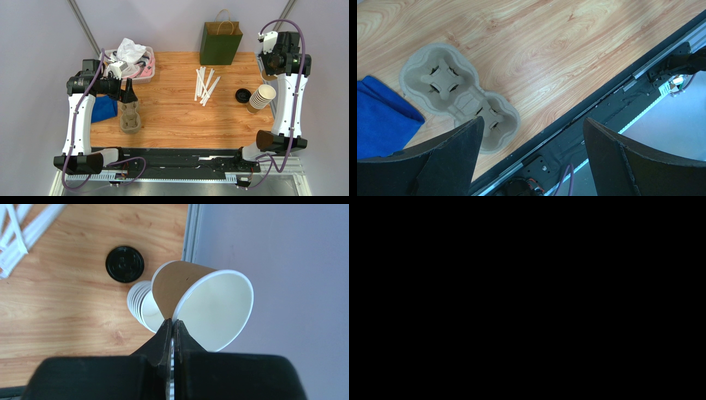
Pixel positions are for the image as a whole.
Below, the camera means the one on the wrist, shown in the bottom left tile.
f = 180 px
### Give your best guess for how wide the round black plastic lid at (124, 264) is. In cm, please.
9.1cm

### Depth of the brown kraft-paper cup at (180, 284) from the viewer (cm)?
14.9cm

